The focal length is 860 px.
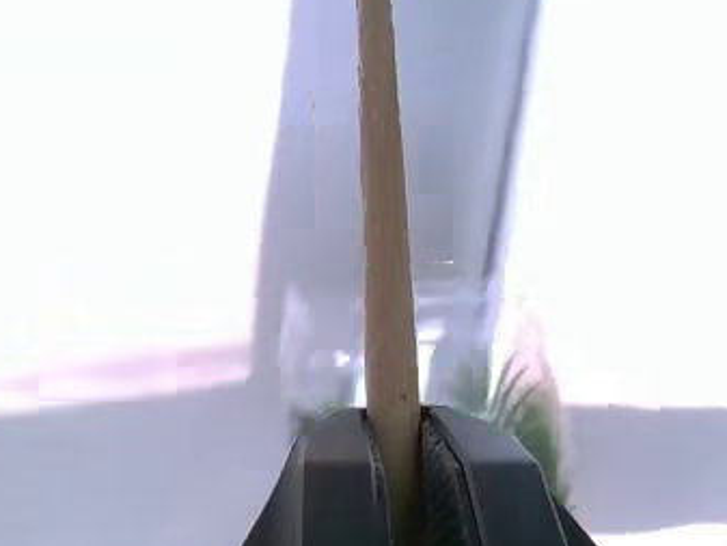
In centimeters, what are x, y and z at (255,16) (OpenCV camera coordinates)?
(-9.7, -22.8, 78.7)

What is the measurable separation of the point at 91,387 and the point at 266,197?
0.242m

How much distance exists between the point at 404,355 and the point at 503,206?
0.924 meters

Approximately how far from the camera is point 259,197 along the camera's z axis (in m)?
0.819

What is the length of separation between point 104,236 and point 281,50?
23.6 cm

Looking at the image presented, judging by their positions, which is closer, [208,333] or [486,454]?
[486,454]

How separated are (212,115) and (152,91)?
0.191ft

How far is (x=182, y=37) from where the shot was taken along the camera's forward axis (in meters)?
0.759

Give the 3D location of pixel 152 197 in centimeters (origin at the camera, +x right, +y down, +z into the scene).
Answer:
(-19.0, -6.7, 76.7)

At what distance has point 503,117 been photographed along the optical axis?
3.211ft

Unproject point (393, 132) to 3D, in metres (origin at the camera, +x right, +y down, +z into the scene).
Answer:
(0.004, -0.017, 0.109)

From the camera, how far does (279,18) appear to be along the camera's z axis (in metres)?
0.800

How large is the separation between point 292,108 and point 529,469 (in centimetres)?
77.0

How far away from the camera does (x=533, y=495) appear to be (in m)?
0.072

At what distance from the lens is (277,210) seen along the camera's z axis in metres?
0.830

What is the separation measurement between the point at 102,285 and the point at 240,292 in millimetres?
133

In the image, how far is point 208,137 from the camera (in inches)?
30.91

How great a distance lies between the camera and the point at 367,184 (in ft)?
0.348

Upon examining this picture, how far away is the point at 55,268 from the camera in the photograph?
73.0 cm
